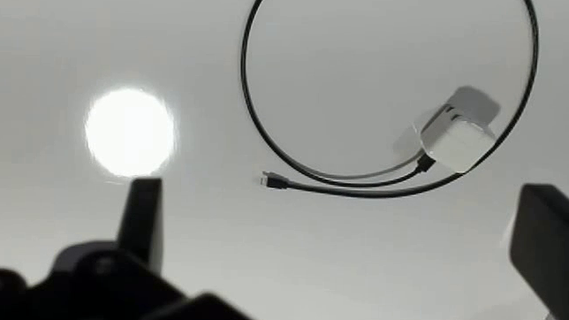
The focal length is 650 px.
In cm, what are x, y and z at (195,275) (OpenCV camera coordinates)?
(-9.4, 12.1, 67.8)

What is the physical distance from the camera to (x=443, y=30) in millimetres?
538

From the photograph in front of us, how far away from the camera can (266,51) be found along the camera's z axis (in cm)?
53.7

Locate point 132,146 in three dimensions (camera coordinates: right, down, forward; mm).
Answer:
(-139, -12, 581)

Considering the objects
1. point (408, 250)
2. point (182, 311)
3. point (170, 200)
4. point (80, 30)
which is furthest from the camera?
point (408, 250)

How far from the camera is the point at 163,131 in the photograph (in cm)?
57.4

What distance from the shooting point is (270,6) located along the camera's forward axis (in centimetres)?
51.5

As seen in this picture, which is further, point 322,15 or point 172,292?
point 322,15

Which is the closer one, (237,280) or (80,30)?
(80,30)

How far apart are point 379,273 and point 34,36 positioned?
41.4cm

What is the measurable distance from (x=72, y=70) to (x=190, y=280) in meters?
0.264

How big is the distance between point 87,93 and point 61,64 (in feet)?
0.110

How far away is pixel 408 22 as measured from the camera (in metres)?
0.531

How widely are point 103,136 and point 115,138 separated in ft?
0.034

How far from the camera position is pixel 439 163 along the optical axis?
0.613 metres

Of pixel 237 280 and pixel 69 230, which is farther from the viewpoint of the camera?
pixel 237 280

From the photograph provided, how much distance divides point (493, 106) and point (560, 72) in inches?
2.34

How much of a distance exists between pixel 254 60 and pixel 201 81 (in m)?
0.049

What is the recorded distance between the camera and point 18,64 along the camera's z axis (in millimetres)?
526

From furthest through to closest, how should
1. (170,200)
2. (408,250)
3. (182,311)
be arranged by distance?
(408,250)
(170,200)
(182,311)

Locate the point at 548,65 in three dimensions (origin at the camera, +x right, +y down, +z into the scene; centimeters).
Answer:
(21.9, -8.0, 56.3)

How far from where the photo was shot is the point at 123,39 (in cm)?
52.1

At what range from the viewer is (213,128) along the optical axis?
1.891 feet
